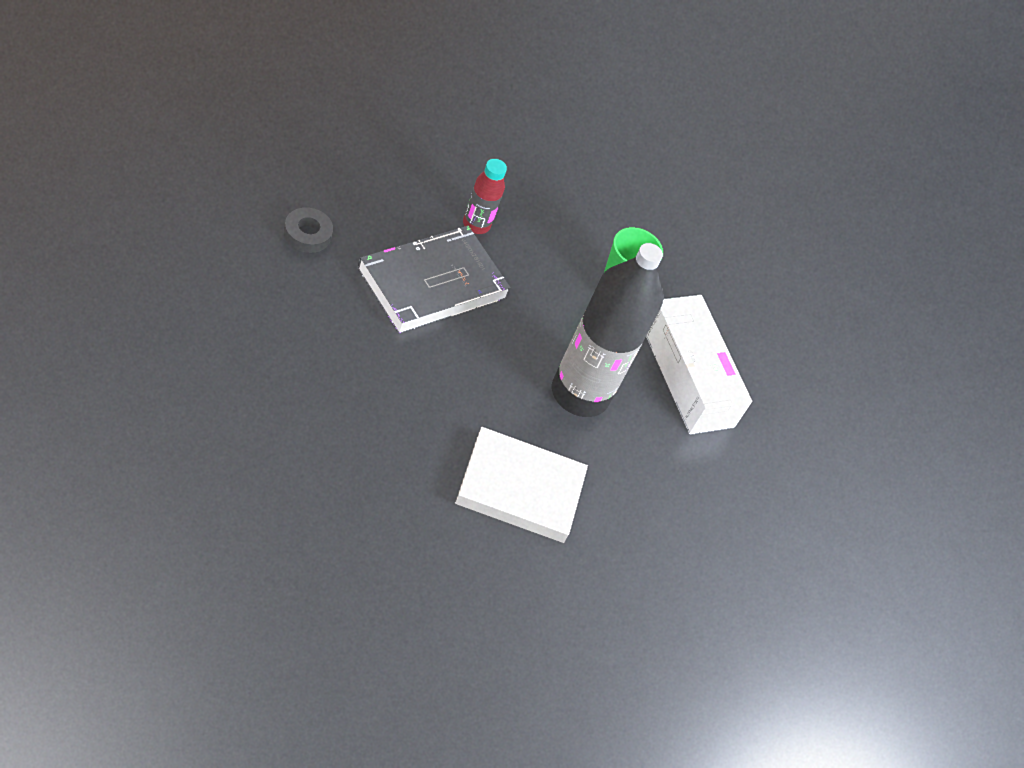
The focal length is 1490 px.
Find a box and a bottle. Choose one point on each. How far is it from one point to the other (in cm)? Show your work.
Box: at (697, 365), depth ≈ 211.2 cm
Bottle: at (485, 197), depth ≈ 218.1 cm
Offset in the image plane ≈ 39.0 cm
Depth offset = 218.1 - 211.2 = 6.9 cm
Straight-line distance = √(offset in the image plane² + depth offset²) = √(39.0² + 6.9²) = 39.6 cm
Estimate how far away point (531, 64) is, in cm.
249.4
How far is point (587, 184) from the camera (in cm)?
236.4
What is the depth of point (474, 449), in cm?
198.9
